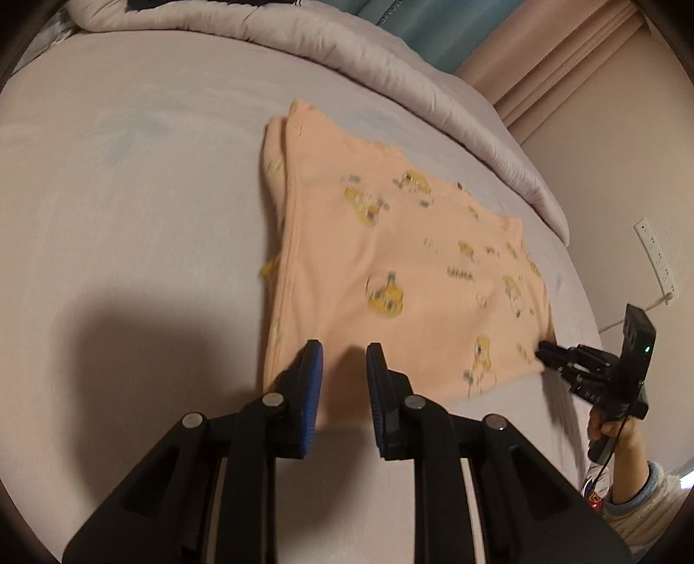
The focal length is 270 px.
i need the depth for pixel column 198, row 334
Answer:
Approx. 9.4 cm.
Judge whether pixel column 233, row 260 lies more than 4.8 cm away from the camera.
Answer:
Yes.
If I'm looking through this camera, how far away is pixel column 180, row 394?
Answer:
Approx. 7.9 cm.
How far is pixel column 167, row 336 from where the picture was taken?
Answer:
Approx. 8.6 cm.
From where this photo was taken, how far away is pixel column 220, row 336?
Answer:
Approx. 9.8 cm.
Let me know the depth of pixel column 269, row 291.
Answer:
Approx. 12.0 cm.
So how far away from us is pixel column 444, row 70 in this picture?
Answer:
Approx. 91.8 cm.
